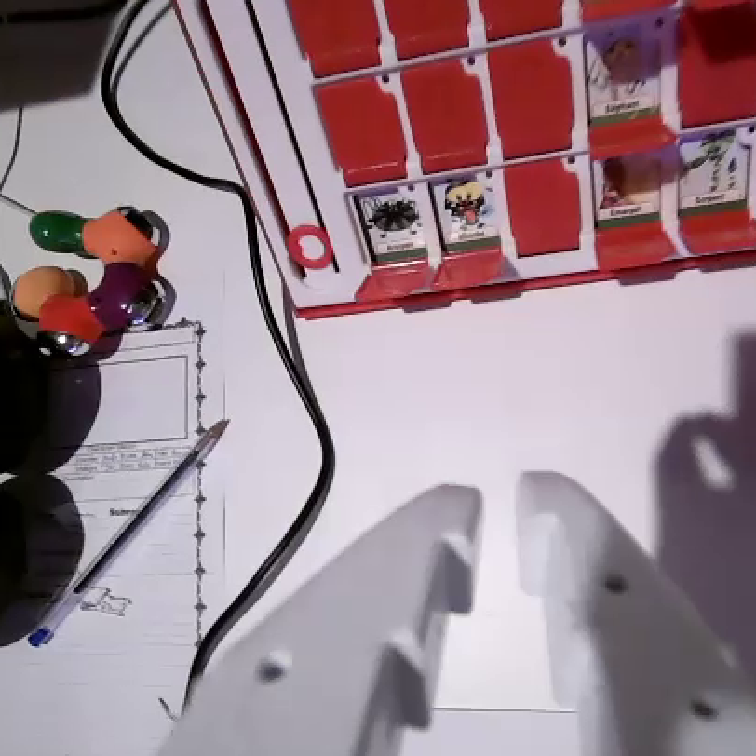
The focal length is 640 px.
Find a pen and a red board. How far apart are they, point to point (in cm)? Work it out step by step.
Pen: at (207, 442), depth ≈ 30.4 cm
Red board: at (529, 69), depth ≈ 22.3 cm
Gap across the image ≈ 19.3 cm
Depth gap = 30.4 - 22.3 = 8.1 cm
Total distance = √(gap across the image² + depth gap²) = √(19.3² + 8.1²) = 20.9 cm
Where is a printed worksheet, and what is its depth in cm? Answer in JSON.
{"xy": [4, 736], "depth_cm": 31.4}
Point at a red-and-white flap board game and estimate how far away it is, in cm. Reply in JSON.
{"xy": [438, 149], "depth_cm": 24.3}
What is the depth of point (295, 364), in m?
0.30
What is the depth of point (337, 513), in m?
0.29
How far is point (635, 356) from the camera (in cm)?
26.7
